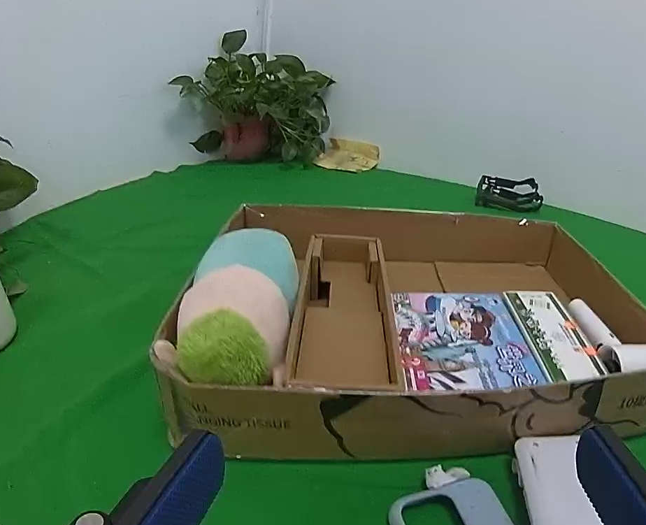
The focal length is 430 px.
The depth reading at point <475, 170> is 42 in.
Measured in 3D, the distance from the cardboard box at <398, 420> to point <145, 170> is 44 in.
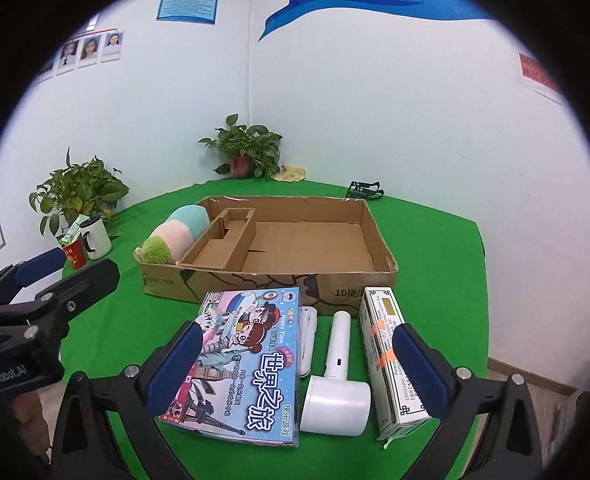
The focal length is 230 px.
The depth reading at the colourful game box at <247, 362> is 8 in.
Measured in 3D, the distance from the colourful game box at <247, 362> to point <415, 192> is 38 in.
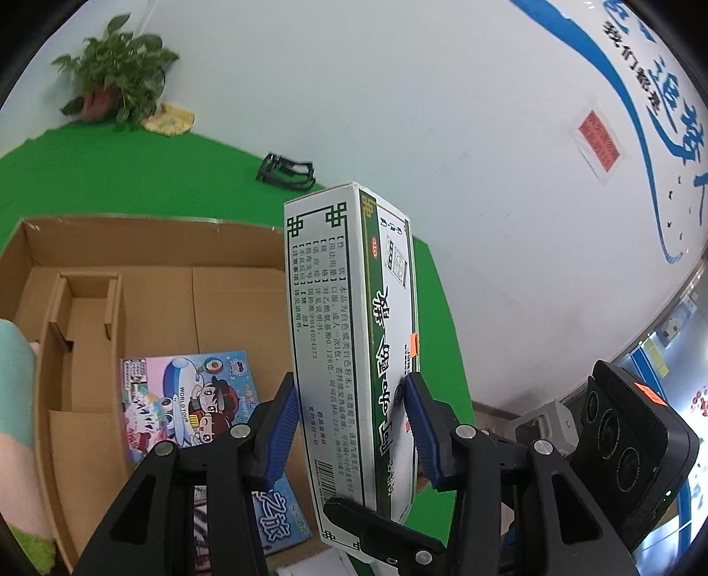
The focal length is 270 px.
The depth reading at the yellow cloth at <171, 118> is 23 in.
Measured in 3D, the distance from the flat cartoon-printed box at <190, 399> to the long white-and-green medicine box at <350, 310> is 7 in.
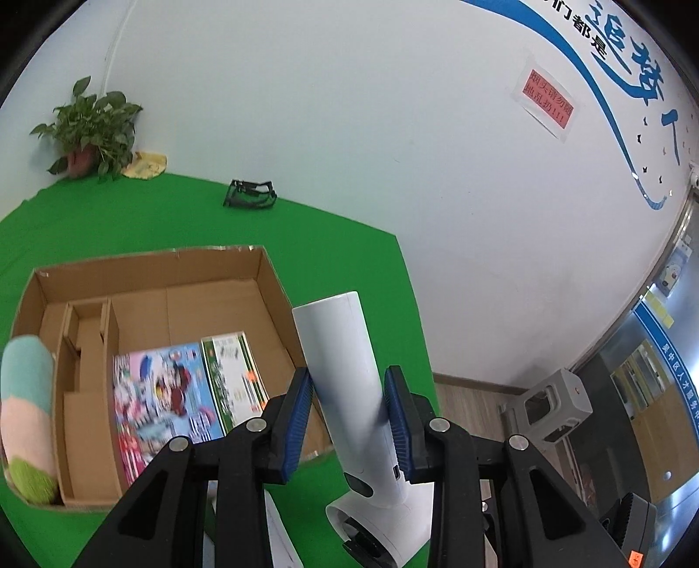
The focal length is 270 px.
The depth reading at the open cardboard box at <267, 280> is 17 in.
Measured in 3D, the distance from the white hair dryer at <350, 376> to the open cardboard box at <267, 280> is 14 in.
